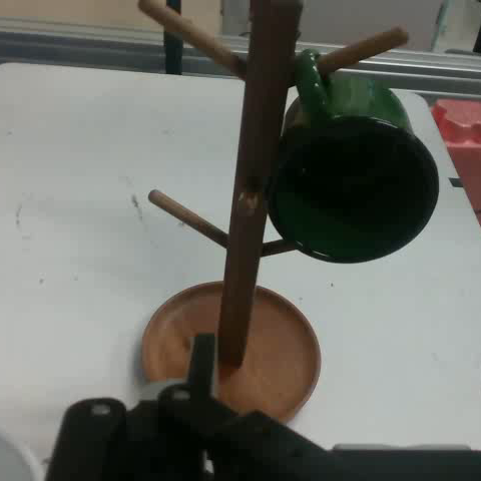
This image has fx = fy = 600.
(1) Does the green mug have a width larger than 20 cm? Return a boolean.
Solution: False
